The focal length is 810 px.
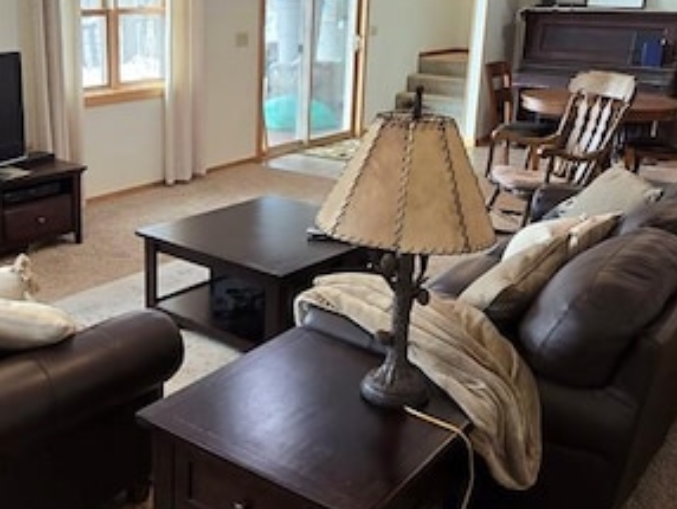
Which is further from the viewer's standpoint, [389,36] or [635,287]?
[389,36]

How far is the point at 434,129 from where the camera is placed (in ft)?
5.35

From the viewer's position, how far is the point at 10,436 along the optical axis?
181 centimetres

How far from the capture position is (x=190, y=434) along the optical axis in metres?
1.69

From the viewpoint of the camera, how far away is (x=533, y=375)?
7.12ft

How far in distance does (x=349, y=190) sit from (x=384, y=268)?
197mm

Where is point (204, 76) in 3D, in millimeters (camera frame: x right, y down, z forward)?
(-1032, -1362, 6085)

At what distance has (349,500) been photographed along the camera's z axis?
5.04 feet

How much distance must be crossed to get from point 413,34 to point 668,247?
6.58 metres

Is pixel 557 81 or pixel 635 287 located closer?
pixel 635 287

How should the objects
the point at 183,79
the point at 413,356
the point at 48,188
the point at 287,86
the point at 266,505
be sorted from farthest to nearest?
the point at 287,86 > the point at 183,79 > the point at 48,188 > the point at 413,356 > the point at 266,505

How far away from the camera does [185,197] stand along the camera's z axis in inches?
224

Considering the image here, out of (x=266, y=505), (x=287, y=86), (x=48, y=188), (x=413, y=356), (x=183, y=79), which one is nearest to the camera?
(x=266, y=505)

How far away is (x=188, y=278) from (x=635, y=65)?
532cm

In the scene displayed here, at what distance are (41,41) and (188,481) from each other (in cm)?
369

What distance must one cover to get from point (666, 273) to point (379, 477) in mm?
1042

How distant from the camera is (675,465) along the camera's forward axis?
110 inches

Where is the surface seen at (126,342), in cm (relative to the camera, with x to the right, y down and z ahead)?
(-56, 23, 208)

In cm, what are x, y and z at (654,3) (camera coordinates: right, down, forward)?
(281, -229, 782)

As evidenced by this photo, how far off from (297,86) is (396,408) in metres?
5.78

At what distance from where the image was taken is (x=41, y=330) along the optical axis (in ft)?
6.39

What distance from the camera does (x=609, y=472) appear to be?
214 cm

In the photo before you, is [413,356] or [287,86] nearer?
[413,356]
